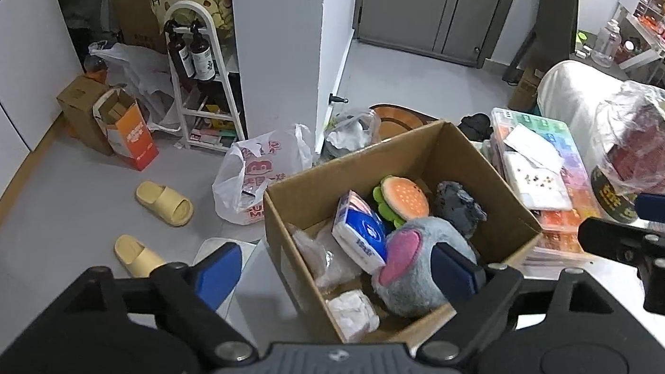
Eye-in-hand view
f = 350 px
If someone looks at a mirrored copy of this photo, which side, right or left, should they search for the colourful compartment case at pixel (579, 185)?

left

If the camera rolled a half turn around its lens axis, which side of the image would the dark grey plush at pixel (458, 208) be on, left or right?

left

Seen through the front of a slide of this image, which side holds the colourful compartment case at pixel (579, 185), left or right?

right

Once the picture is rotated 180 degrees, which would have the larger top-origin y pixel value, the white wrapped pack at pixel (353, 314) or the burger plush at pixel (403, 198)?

the burger plush

